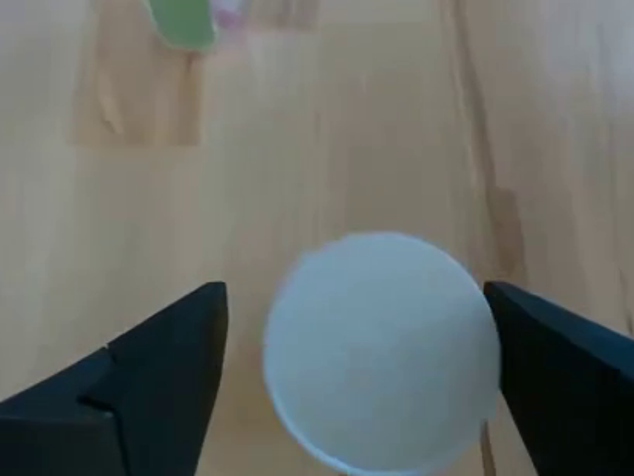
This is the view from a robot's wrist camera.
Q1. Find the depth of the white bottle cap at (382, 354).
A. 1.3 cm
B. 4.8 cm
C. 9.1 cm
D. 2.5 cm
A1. C. 9.1 cm

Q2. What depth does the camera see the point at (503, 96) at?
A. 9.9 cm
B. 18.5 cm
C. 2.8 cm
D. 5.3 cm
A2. B. 18.5 cm

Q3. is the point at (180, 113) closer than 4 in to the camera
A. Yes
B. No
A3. B. No

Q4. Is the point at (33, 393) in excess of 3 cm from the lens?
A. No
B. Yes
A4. B. Yes

